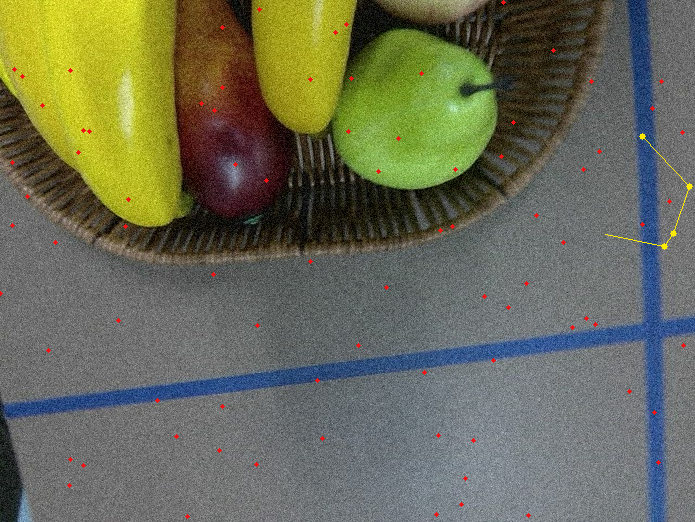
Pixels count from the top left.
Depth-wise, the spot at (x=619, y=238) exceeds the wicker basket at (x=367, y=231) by 4.1 cm.
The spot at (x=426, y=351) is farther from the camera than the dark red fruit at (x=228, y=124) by 9.2 cm.
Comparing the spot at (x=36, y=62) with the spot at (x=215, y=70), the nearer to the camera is the spot at (x=36, y=62).
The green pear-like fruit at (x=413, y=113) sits 20.5 cm from the camera.
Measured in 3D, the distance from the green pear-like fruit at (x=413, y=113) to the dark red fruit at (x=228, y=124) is 7.6 cm.
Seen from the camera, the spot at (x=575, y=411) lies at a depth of 30.3 cm.
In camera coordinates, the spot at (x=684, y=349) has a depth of 29.5 cm.
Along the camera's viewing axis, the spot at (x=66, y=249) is 28.5 cm out.
